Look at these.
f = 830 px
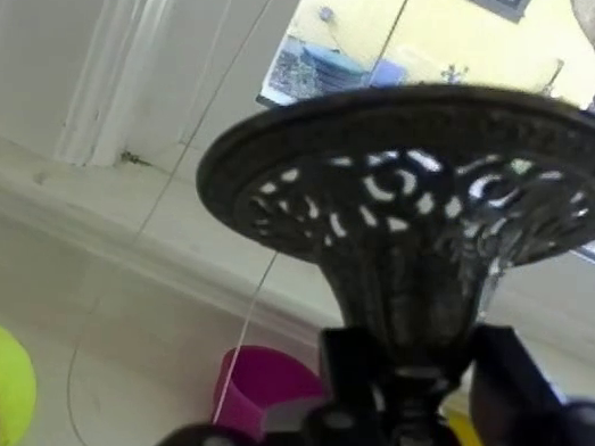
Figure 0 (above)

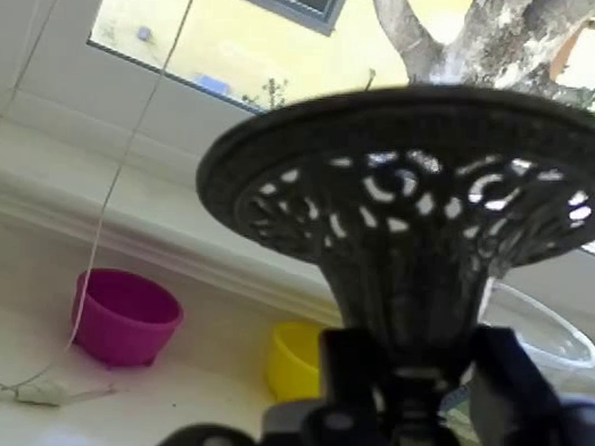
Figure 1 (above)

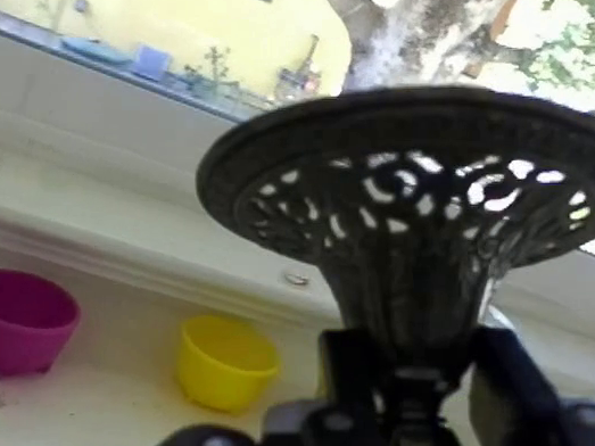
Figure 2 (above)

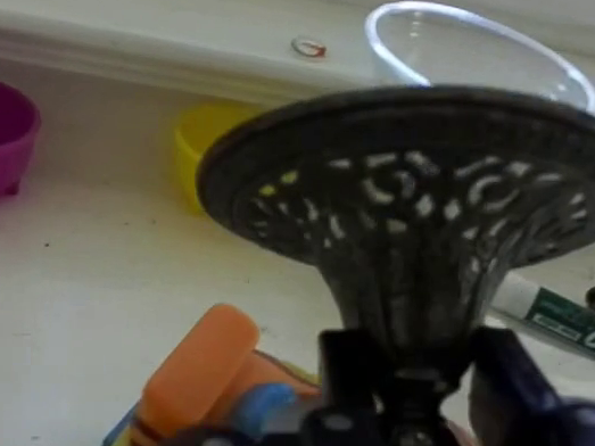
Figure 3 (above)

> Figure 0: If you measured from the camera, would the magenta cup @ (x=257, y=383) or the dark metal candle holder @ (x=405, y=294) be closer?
The dark metal candle holder.
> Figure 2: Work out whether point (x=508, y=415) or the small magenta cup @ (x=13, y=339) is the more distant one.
The small magenta cup @ (x=13, y=339).
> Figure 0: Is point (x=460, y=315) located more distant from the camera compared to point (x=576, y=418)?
Yes.
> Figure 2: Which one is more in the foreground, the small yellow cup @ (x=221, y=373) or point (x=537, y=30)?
The small yellow cup @ (x=221, y=373).
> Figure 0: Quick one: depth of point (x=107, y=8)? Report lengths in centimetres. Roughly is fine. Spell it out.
Forty-two centimetres.
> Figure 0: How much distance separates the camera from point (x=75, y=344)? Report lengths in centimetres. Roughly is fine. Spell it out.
Forty-four centimetres.
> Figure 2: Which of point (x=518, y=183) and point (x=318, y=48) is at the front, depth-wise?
Point (x=518, y=183).
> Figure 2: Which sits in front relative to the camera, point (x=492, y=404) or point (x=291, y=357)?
Point (x=492, y=404).
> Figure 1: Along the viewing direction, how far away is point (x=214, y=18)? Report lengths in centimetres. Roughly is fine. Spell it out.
Fifty-six centimetres.
